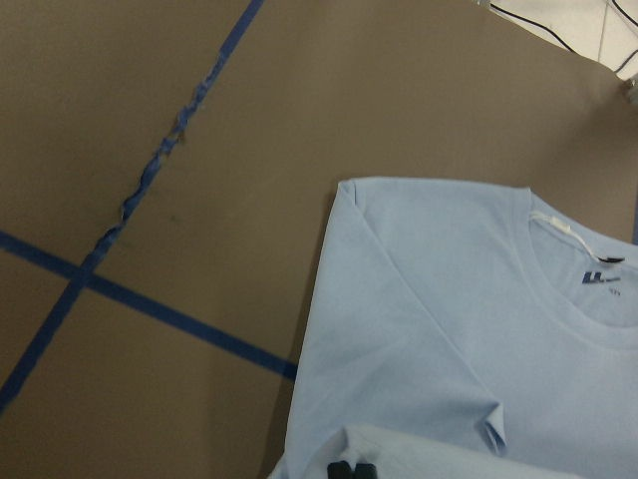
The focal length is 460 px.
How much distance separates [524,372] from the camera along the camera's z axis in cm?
34.8

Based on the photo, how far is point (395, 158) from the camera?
0.387 meters

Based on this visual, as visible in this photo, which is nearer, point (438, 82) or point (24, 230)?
point (24, 230)

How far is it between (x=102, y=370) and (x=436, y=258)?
24.7cm

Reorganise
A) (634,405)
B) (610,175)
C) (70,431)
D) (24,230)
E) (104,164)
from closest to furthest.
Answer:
(70,431)
(24,230)
(104,164)
(634,405)
(610,175)

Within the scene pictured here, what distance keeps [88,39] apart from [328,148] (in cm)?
20.2

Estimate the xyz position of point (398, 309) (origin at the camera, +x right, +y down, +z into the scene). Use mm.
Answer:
(58, 50, 341)

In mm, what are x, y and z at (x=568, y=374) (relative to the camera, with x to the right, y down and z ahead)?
(192, 102, 356)

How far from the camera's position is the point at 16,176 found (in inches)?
12.13

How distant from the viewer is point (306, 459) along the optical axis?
11.44 inches

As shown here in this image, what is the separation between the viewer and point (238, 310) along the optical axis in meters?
0.314

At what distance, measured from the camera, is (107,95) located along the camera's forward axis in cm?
34.4

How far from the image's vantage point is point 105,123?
336mm

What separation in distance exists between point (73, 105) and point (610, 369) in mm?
457

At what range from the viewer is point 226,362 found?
0.987 feet

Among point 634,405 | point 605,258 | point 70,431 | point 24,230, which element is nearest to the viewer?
point 70,431

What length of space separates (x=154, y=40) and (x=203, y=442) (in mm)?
302

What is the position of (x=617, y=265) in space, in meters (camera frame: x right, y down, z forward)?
(0.260, 0.021, 0.404)

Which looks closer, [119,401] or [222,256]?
[119,401]

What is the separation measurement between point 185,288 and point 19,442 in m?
0.125

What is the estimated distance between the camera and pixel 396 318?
339mm

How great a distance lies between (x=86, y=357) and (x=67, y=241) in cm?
7.7

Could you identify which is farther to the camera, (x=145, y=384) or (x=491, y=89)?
(x=491, y=89)
